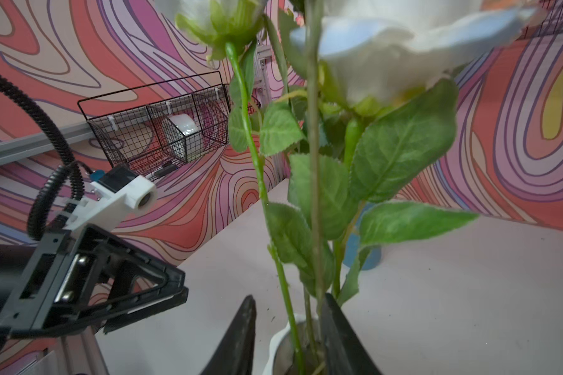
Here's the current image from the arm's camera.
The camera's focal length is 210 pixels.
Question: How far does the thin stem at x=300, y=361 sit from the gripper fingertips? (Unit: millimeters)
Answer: 88

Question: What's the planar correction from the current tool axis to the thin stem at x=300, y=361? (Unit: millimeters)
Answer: right 9, down 85

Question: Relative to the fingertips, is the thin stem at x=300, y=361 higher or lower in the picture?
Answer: lower

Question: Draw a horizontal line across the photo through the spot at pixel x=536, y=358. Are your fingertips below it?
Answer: no

